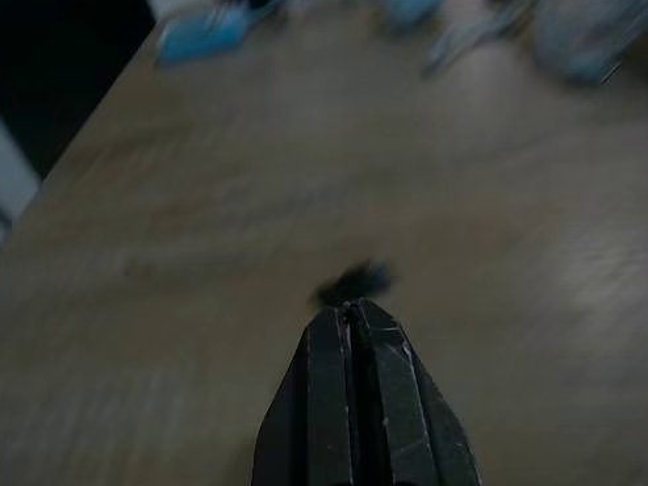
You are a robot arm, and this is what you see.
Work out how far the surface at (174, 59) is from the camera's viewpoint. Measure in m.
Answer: 0.522 m
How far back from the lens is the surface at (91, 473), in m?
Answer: 0.194 m
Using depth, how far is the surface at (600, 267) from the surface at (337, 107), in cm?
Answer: 21.0 cm
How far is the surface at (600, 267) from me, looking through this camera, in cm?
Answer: 20.8 cm
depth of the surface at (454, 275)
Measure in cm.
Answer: 22.4 cm
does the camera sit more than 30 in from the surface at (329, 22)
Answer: no
